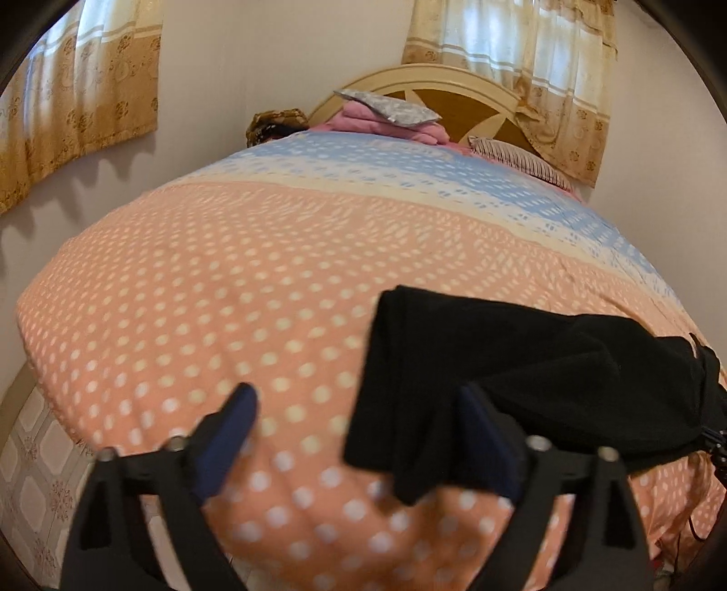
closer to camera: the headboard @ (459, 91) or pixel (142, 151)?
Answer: It's pixel (142, 151).
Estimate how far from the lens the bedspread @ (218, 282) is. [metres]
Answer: About 0.21 m.
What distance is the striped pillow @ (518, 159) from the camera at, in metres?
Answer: It's 1.19 m away.
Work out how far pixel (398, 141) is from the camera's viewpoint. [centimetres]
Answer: I'd say 103 cm.
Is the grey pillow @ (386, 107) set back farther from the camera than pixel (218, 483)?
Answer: yes
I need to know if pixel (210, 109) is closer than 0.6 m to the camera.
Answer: no
